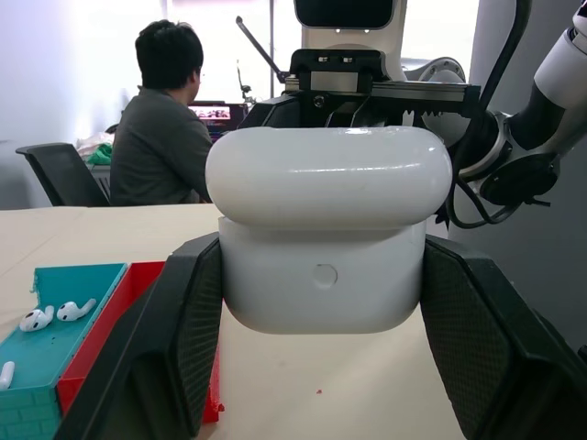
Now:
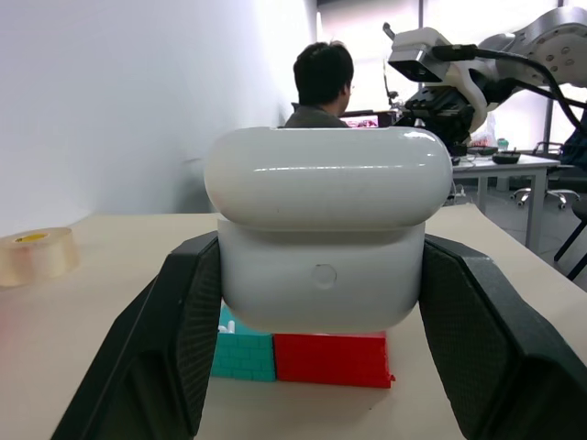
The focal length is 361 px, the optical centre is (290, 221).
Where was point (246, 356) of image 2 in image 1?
[14, 419]
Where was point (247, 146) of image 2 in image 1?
moved
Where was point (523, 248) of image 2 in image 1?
hidden
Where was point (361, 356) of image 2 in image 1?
hidden
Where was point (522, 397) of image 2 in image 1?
on the gripper
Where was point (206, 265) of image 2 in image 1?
on the gripper
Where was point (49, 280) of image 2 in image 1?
out of view
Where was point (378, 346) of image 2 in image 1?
hidden
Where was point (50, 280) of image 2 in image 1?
out of view
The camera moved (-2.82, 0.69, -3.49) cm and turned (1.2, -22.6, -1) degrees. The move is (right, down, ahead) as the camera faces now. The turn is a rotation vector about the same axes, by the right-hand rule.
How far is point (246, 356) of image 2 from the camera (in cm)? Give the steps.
Match in image 1: (14, 419)
Lens distortion: small
Corrected for the turn = (14, 419) rotated by (-1.2, 22.6, 1) degrees = (190, 389)
Shift in x = 190 - 246 = -56 px
Pixels from centre = 190 - 290 = -100 px
Depth = (focal length * move right - pixels from centre * move ahead) / shift = (361 * (-2.82) - (-100) * (-3.49)) / (-56) = (-1018.02 - 349) / (-56) = -1367.02 / (-56) = 24.4 cm
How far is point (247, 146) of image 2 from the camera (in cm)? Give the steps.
Match in image 1: it moved, so can't triangulate
Depth: about 8.0 cm
